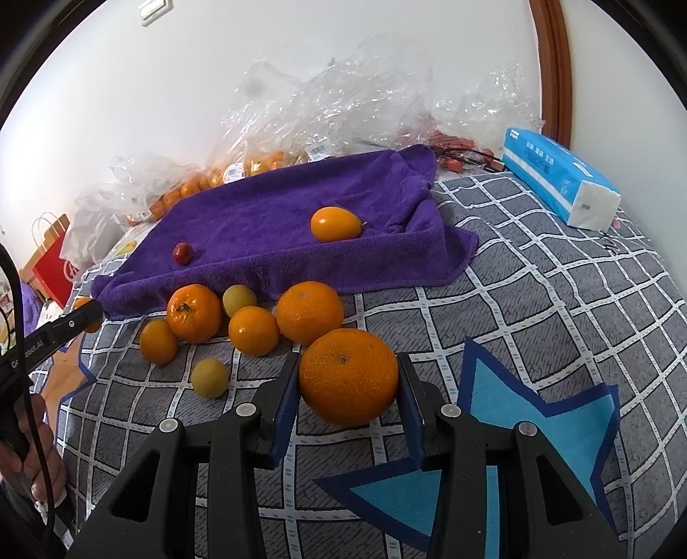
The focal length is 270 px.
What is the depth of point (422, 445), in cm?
6.4
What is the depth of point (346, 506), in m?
0.086
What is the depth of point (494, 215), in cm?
22.8
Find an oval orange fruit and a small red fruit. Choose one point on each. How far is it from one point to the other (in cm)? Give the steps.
Oval orange fruit: at (349, 369), depth ≈ 9.4 cm
Small red fruit: at (182, 255), depth ≈ 24.0 cm
Offset across the image ≈ 18.9 cm
Depth offset = 24.0 - 9.4 = 14.6 cm
Straight-line distance = sqrt(offset across the image^2 + depth offset^2) = sqrt(18.9^2 + 14.6^2) = 23.9 cm
